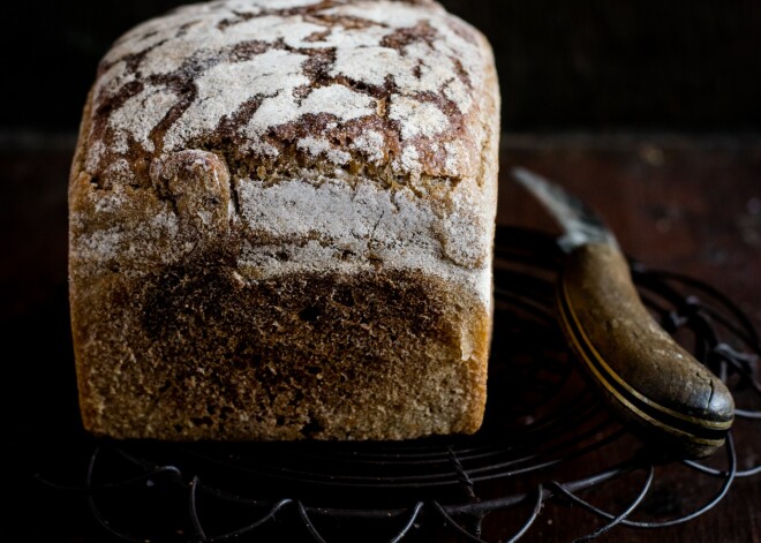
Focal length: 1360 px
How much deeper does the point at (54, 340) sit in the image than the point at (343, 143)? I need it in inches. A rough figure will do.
about 3 inches
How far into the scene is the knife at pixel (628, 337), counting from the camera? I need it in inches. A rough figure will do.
about 17 inches
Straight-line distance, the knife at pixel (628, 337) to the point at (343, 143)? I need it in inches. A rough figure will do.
about 4 inches
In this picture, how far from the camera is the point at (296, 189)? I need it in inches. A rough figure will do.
about 15 inches
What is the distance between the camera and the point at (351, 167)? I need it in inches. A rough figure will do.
about 15 inches
